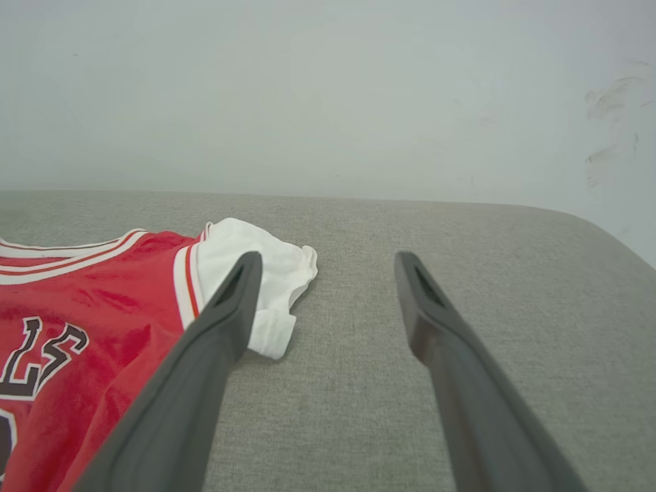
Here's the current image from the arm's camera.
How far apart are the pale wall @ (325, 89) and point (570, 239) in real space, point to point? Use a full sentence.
The 3D distance between the pale wall @ (325, 89) and point (570, 239) comes to 38.8 centimeters.
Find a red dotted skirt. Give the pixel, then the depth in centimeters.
I don't see any red dotted skirt in this image.
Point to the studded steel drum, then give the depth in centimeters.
The camera can't see the studded steel drum from here.
